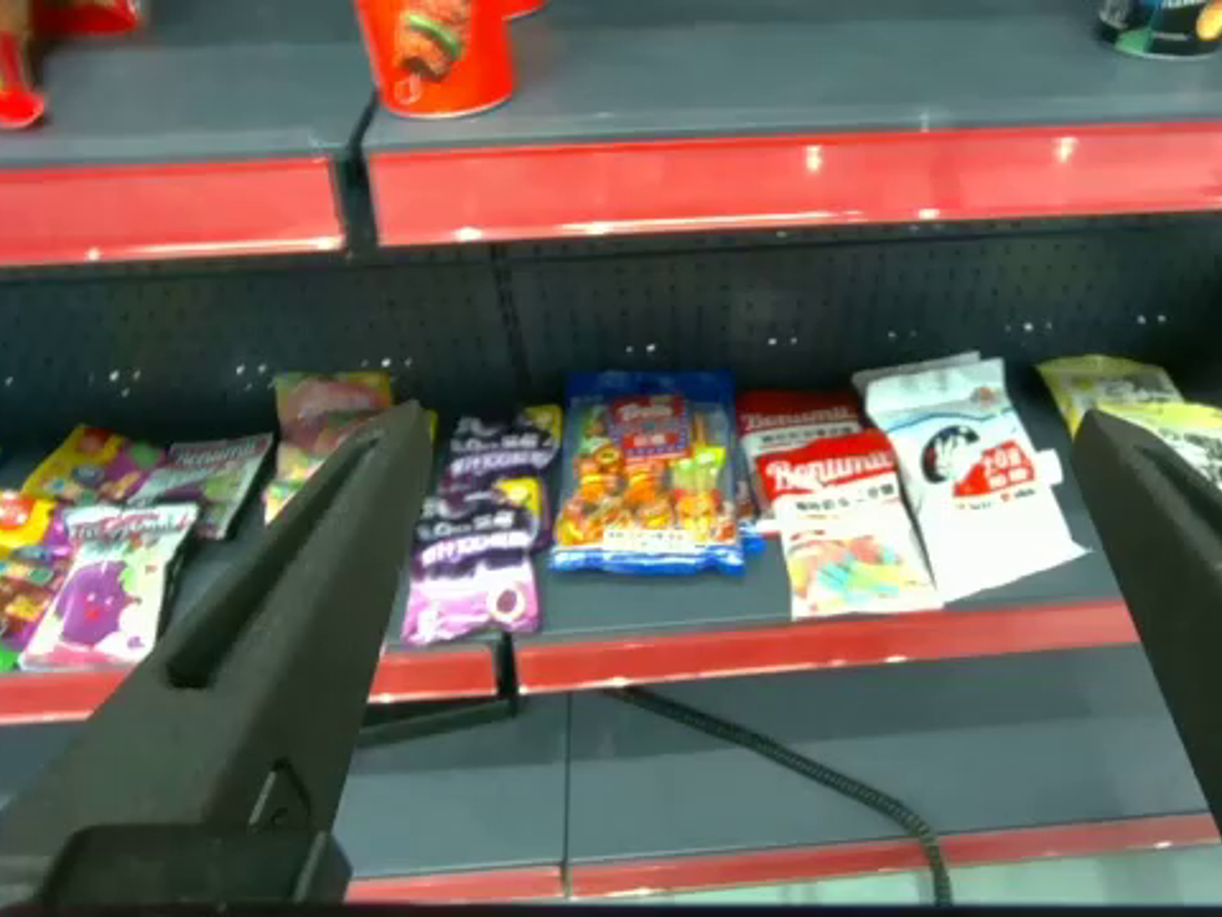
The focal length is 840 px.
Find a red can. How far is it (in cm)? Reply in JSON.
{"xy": [436, 39], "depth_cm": 37.1}
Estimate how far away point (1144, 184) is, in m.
0.396
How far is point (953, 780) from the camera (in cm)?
100.3
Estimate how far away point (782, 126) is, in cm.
38.2
